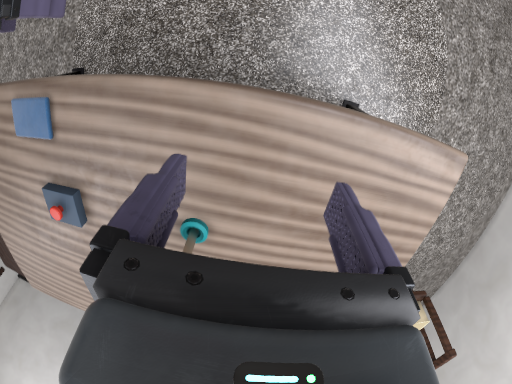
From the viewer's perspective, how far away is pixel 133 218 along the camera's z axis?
85mm

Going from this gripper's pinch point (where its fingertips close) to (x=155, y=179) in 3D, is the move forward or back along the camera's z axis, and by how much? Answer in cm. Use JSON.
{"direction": "back", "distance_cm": 4.2}

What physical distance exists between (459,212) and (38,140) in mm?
2477

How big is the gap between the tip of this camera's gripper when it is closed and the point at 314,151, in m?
0.346

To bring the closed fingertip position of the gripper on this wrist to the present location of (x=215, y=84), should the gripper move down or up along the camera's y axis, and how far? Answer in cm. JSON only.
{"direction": "up", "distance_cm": 19.4}

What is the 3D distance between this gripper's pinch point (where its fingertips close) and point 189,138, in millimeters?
350

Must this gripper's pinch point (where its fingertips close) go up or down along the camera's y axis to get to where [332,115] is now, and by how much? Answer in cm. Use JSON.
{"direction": "up", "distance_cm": 14.3}

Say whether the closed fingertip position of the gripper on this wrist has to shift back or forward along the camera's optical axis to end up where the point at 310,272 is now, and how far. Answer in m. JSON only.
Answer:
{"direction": "back", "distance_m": 0.086}

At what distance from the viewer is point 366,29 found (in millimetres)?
906

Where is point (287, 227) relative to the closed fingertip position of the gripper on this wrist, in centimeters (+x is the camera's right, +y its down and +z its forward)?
(7.3, 8.9, 42.0)

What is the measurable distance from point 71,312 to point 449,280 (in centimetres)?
434.3

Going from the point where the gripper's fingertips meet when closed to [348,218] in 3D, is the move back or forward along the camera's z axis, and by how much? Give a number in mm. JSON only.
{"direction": "back", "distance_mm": 35}

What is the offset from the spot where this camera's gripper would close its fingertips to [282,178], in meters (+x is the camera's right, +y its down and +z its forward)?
(0.053, -0.025, 0.351)

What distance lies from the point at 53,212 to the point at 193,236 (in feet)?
1.340

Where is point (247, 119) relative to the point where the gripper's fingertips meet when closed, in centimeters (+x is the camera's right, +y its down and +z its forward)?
(-1.8, -13.3, 28.6)

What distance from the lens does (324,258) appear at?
632mm

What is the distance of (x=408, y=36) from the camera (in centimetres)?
89.3

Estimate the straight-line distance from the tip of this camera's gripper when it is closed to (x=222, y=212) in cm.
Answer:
41.1

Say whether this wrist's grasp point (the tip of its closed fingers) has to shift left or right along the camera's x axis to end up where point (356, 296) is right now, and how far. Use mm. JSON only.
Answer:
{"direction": "right", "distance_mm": 27}

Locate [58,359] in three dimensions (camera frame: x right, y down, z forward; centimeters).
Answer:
(-211.0, 179.0, 151.0)
